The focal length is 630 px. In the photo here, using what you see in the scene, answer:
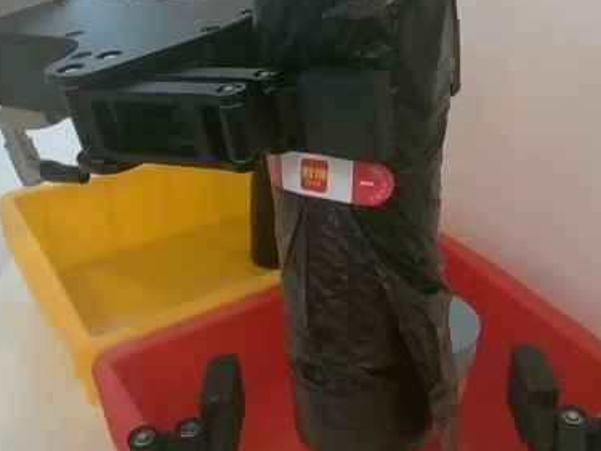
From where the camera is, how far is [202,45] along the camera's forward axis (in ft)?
0.533

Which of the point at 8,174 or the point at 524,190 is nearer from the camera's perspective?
the point at 524,190

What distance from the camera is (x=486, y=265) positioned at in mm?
392

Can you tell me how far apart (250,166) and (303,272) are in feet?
0.109

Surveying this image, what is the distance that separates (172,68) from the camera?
0.154 meters

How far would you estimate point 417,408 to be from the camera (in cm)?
17.1

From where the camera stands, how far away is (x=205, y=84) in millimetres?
140

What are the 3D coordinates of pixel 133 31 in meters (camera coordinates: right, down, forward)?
(-0.044, -0.052, 0.173)

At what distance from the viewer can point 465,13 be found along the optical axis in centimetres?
41.5

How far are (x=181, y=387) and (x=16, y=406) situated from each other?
106mm

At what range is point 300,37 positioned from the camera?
13.6cm

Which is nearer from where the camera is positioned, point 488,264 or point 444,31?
point 444,31

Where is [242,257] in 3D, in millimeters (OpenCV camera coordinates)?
(-44, 25, 497)

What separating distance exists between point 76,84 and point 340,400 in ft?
0.336

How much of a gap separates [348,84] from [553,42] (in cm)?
28.4

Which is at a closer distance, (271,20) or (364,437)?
(271,20)

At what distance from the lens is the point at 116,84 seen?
0.149 m

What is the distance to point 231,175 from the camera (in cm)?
50.5

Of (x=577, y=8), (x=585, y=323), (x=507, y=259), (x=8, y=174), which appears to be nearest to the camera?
(x=577, y=8)

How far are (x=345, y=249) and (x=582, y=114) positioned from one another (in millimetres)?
268

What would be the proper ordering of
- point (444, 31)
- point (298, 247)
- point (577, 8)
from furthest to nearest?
point (577, 8)
point (298, 247)
point (444, 31)

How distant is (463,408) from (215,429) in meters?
0.262

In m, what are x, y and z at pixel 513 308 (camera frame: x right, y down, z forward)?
(0.128, 0.050, 0.367)
